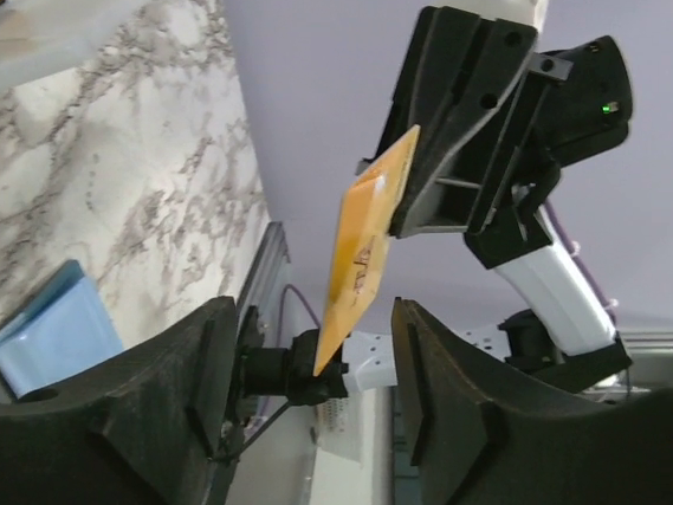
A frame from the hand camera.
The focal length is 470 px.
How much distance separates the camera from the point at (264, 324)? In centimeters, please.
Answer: 71.8 cm
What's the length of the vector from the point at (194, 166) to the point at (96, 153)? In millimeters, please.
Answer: 170 mm
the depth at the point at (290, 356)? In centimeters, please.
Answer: 59.8 cm
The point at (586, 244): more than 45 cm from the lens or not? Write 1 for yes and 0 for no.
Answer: 1
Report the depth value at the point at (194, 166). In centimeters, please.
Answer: 50.9 cm
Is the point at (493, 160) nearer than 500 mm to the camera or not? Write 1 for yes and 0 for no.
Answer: 1
